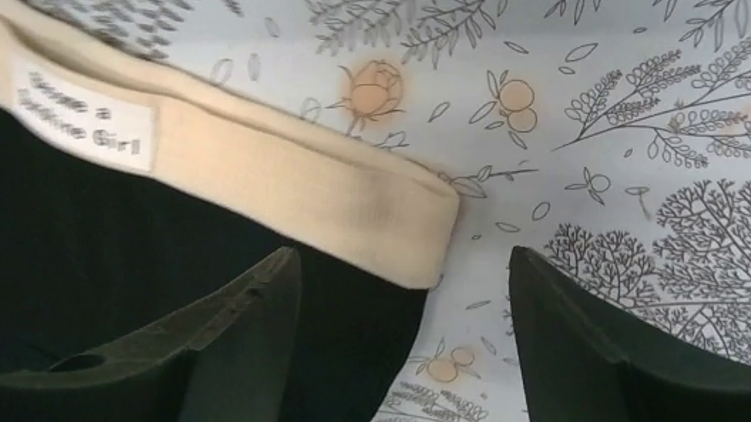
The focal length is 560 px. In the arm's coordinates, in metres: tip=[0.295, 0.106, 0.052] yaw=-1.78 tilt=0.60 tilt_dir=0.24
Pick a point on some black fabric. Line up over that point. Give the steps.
Black fabric: pixel (77, 251)
Where the gripper would land: (441, 208)
Error right in the image ~ -0.156 m
Error up in the image ~ -0.035 m
Image right, in the arm's axes = (cos(yaw), sin(yaw)) = (cos(-1.78), sin(-1.78)) = (-0.208, -0.978)
Image up, in the arm's axes = (-sin(yaw), cos(yaw)) = (0.978, -0.208)
Move = error right * image right + error up * image up = -0.156 * (-0.208, -0.978) + (-0.035) * (0.978, -0.208) = (-0.002, 0.160) m
Target = tip + move = (0.295, 0.106) + (-0.002, 0.160) = (0.293, 0.266) m
Distance to move = sqrt((-0.002)**2 + 0.160**2) = 0.160 m
Already lined up (within 0.02 m)? 0.160 >= 0.02, so no
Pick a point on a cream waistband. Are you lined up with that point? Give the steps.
Cream waistband: pixel (128, 113)
Where the gripper would land: (441, 208)
Error right in the image ~ -0.117 m
Error up in the image ~ 0.026 m
Image right, in the arm's axes = (cos(yaw), sin(yaw)) = (cos(-1.78), sin(-1.78)) = (-0.208, -0.978)
Image up, in the arm's axes = (-sin(yaw), cos(yaw)) = (0.978, -0.208)
Move = error right * image right + error up * image up = -0.117 * (-0.208, -0.978) + 0.026 * (0.978, -0.208) = (0.050, 0.109) m
Target = tip + move = (0.295, 0.106) + (0.050, 0.109) = (0.345, 0.215) m
Distance to move = sqrt(0.050**2 + 0.109**2) = 0.120 m
Lined up (within 0.02 m)? 0.120 >= 0.02, so no
